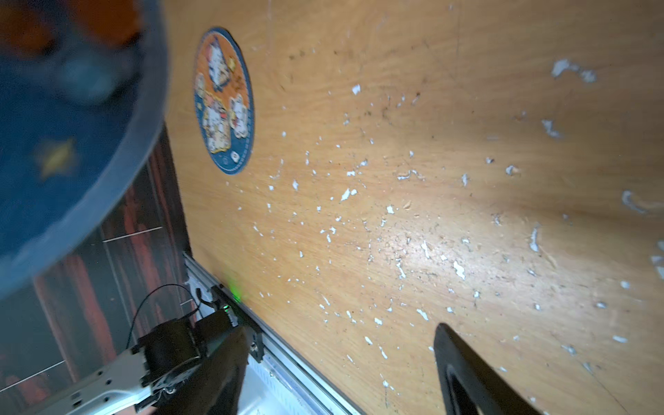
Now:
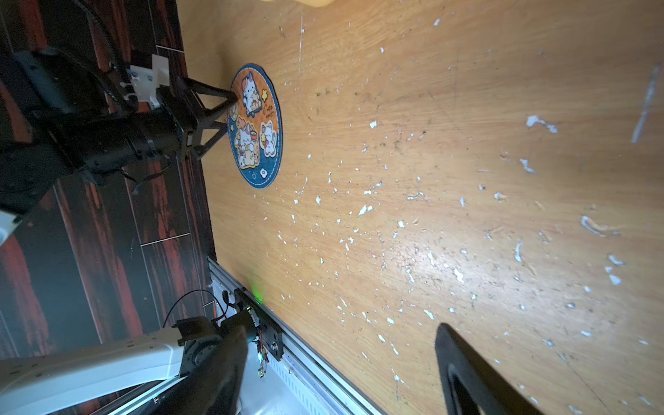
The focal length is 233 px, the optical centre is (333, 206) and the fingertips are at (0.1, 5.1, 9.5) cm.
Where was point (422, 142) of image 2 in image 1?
[415, 107]
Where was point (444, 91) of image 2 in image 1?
[444, 39]
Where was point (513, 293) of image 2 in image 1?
[526, 290]
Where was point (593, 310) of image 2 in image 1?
[631, 310]
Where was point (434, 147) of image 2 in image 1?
[430, 113]
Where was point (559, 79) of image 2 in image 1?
[600, 5]
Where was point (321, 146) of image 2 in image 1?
[296, 120]
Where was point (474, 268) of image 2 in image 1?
[478, 260]
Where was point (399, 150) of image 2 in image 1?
[387, 119]
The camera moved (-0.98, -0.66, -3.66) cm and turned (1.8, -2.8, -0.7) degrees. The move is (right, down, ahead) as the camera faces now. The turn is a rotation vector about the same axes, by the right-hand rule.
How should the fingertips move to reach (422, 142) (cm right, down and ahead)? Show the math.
Match in image 1: (415, 107)
Lens distortion: small
Corrected for the turn = (415, 107) rotated by (-1.8, 2.8, 0.7) degrees = (428, 115)
Parallax in y = 115 - 142 = -27 px
Pixels from centre = 115 - 206 = -91 px
Depth = (focal length * move down - pixels from centre * move ahead) / parallax = (233 * (-0.66) - (-91) * (-3.66)) / (-27) = (-153.78 - 333.06) / (-27) = -486.84 / (-27) = 18.0 cm
Right of the camera: about 6.9 cm
Down from the camera: about -4.6 cm
From the fingertips = (right, down, depth) - fingertips = (6.9, -4.6, 18.0) - (0.1, 5.1, 9.5) = (6.8, -9.7, 8.5) cm
Is that point where the fingertips would close? no
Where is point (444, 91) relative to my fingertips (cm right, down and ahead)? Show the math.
Match in image 1: (444, 39)
Lens distortion: small
Corrected for the turn = (444, 39) rotated by (-1.8, 2.8, 0.7) degrees = (458, 47)
Parallax in y = 47 - 91 = -44 px
Pixels from centre = 47 - 206 = -159 px
Depth = (focal length * move down - pixels from centre * move ahead) / parallax = (233 * (-0.66) - (-159) * (-3.66)) / (-44) = (-153.78 - 581.94) / (-44) = -735.72 / (-44) = 16.7 cm
Right of the camera: about 8.0 cm
Down from the camera: about -7.7 cm
From the fingertips = (right, down, depth) - fingertips = (8.0, -7.7, 16.7) - (0.1, 5.1, 9.5) = (7.9, -12.8, 7.2) cm
Is that point where the fingertips would close? no
